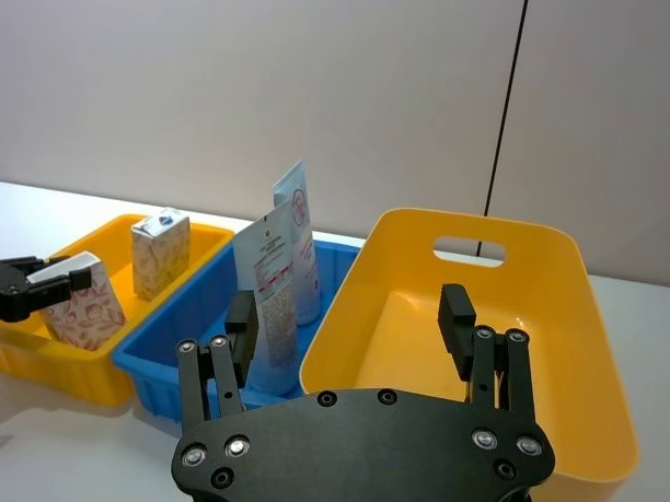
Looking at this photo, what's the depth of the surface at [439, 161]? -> 59.1 cm
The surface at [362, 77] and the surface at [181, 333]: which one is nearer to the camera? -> the surface at [181, 333]
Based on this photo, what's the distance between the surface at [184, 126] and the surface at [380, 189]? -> 32.8 cm
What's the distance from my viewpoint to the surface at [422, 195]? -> 62.4 cm
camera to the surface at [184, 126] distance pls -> 68.1 cm
